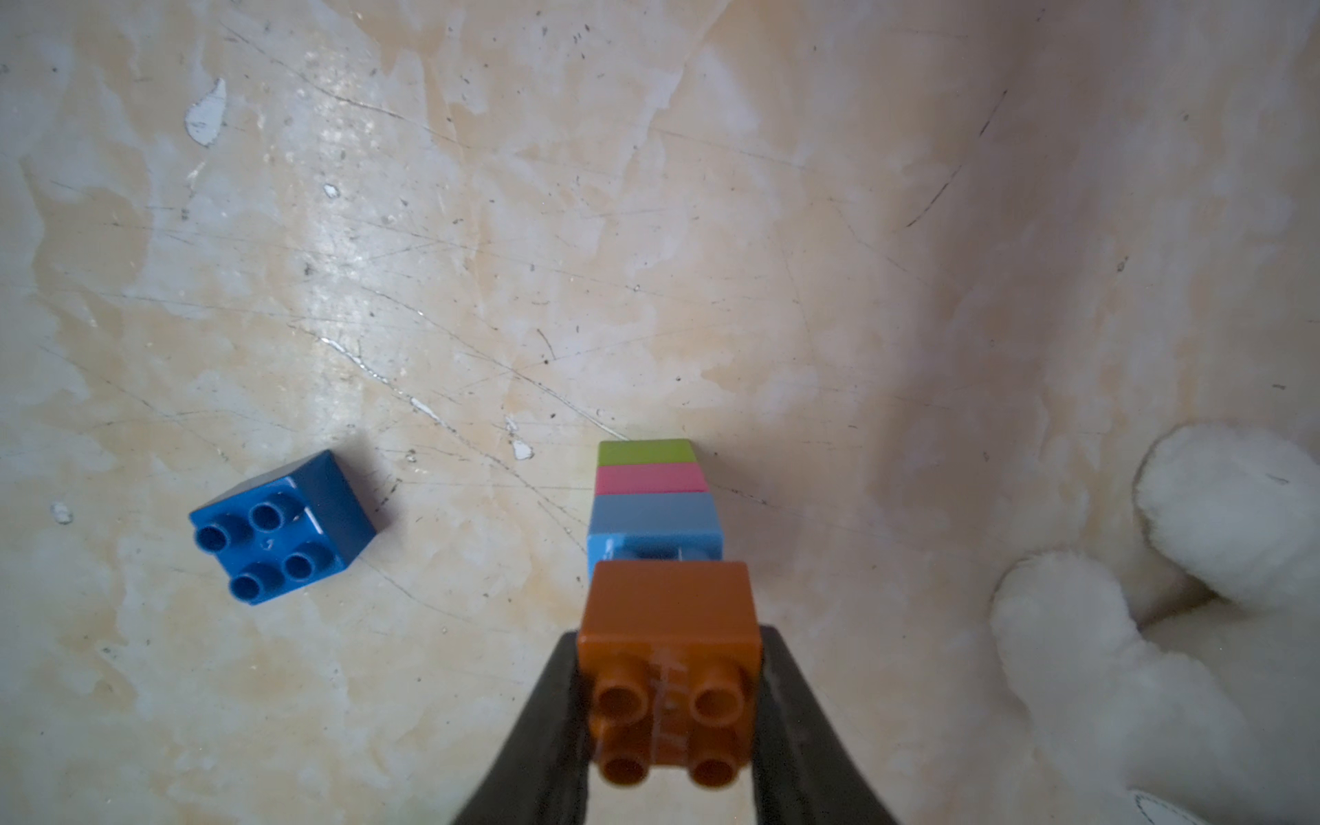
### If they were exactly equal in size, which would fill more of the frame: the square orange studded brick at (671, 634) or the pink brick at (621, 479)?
The square orange studded brick.

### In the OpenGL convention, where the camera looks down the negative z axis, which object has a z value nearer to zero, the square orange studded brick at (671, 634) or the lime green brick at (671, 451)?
The square orange studded brick.

